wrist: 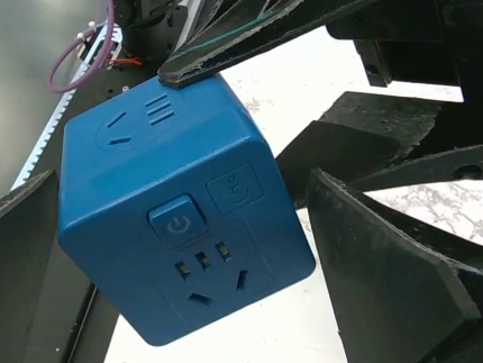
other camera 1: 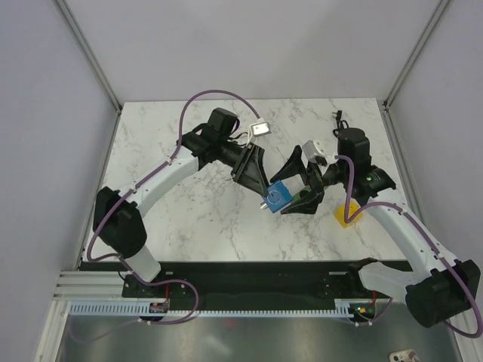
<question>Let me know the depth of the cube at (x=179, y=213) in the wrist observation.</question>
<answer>4.4 inches</answer>
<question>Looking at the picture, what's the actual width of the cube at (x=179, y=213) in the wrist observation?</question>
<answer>2.3 inches</answer>
